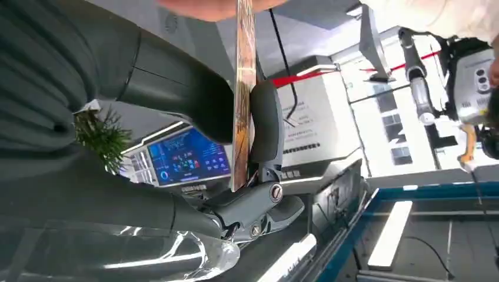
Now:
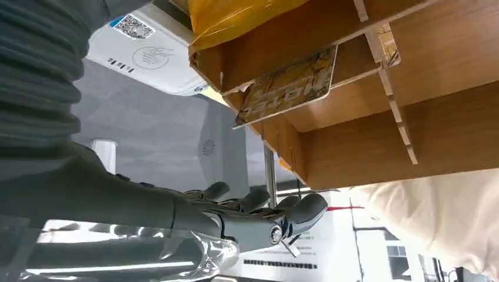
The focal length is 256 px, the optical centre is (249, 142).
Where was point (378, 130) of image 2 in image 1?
out of view
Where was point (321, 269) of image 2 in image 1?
[324, 146]
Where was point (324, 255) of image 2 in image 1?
[325, 133]
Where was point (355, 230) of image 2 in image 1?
[351, 104]
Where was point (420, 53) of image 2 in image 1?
out of view
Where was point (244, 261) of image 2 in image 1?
hidden
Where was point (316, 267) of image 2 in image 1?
[319, 145]
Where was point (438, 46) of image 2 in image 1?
out of view
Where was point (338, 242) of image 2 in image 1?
[336, 119]
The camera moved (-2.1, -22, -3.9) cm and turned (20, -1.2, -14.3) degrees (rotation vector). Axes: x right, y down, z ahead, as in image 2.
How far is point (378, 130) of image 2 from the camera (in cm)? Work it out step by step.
Match in image 1: out of view, so can't triangulate
Depth ≈ 22.6 cm
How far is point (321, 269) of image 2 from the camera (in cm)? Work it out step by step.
Match in image 1: (324, 146)
Lens distortion: small
With the camera's turn undone = (324, 146) rotated by (-20, 1.2, 14.3) degrees = (321, 261)
Parallax in y = 261 - 269 = -8 px, too small to triangulate
Depth ≈ 491.7 cm
